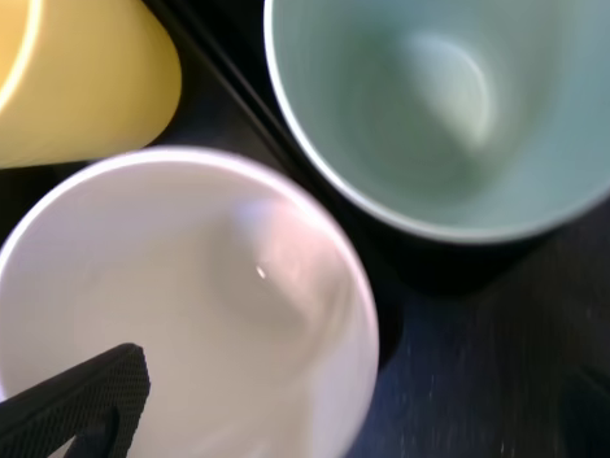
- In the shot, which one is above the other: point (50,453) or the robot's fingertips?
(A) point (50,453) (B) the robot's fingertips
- (B) the robot's fingertips
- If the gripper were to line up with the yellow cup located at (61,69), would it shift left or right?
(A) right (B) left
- (B) left
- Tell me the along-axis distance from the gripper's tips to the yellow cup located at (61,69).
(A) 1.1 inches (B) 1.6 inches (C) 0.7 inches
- (C) 0.7 inches
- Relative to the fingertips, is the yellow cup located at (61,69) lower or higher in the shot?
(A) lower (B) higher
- (B) higher
